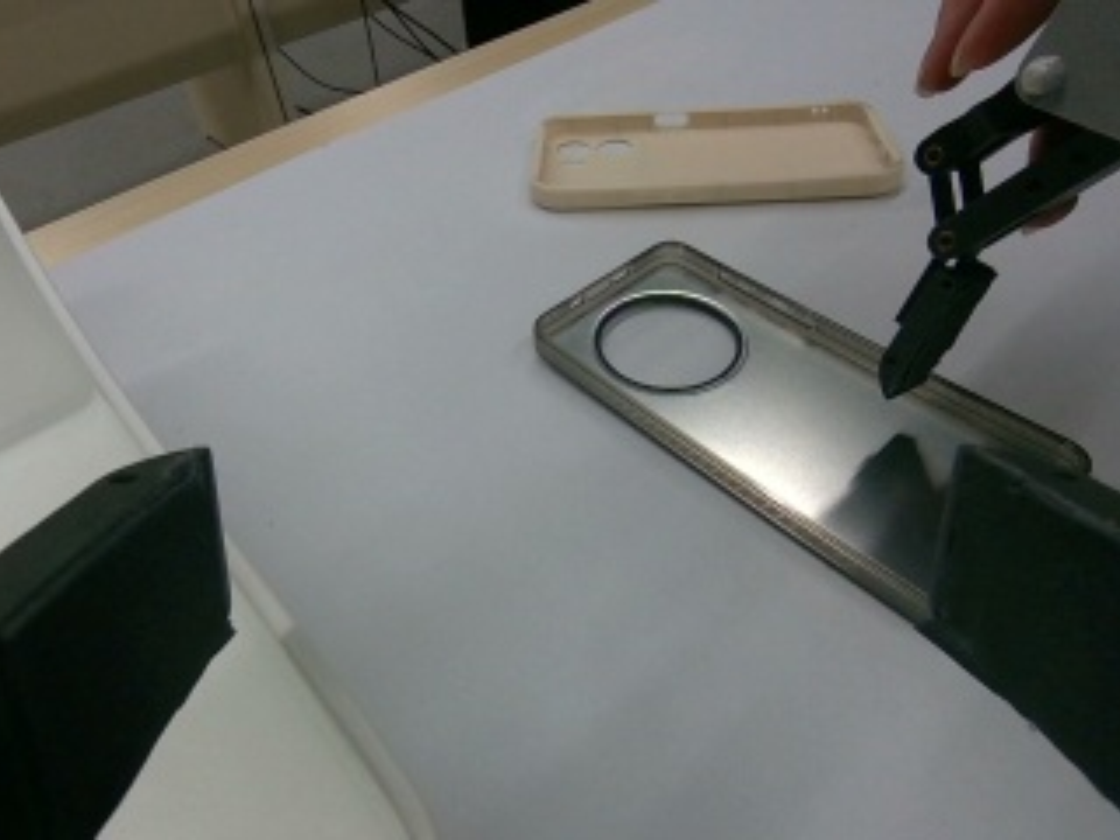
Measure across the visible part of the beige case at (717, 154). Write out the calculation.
Real size ≈ 17.3 cm
Endpoints: (535, 163), (899, 147)
Size in the image = √((899 - 535)² + (163 - 147)²) = 364 px
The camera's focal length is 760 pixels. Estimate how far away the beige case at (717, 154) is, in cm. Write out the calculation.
Distance from the camera = focal length · real size / size in the image = 760 · 17.3 / 364 = 36.1 cm
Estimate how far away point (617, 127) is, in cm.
40.7
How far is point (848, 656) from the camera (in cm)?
19.4
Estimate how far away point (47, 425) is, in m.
0.28
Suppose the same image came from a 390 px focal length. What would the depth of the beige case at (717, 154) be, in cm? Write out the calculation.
Distance from the camera = focal length · real size / size in the image = 390 · 17.3 / 364 = 18.5 cm
